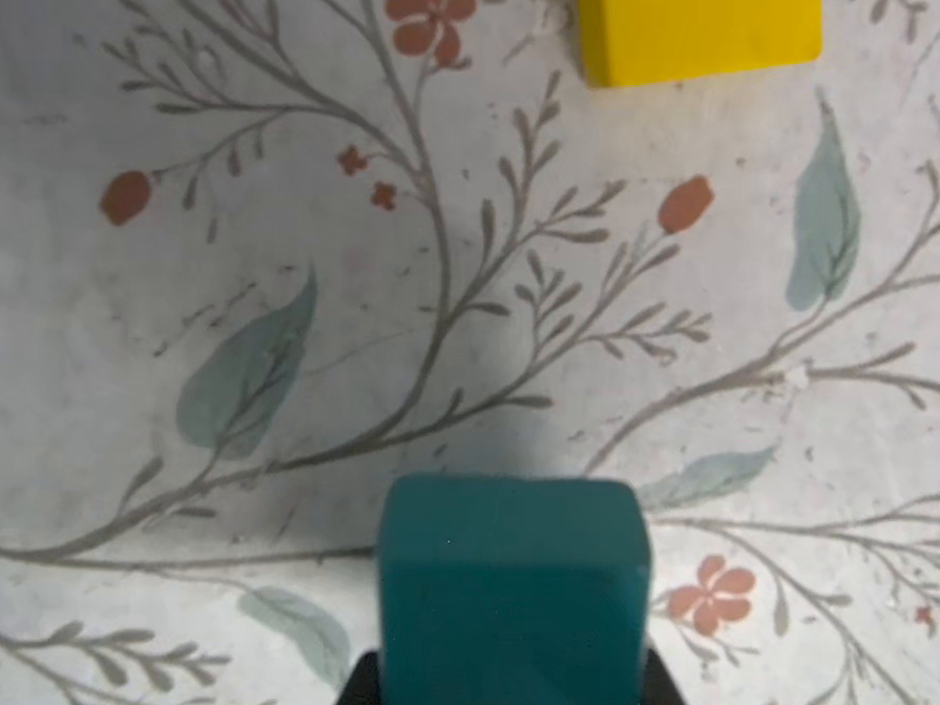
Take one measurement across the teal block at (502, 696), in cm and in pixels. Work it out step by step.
Actual size ≈ 2.8 cm
Endpoints: (382, 696), (639, 696)
Size in pixels = 639 - 382 = 257 px
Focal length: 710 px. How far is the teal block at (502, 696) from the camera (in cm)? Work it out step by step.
Distance from the camera = focal length * actual size / size in pixels = 710 * 2.8 / 257 = 7.7 cm
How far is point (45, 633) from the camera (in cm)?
11.2
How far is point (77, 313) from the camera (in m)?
0.102
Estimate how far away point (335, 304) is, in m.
0.106
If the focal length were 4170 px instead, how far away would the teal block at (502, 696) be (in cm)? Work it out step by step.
Distance from the camera = focal length * actual size / size in pixels = 4170 * 2.8 / 257 = 45.4 cm
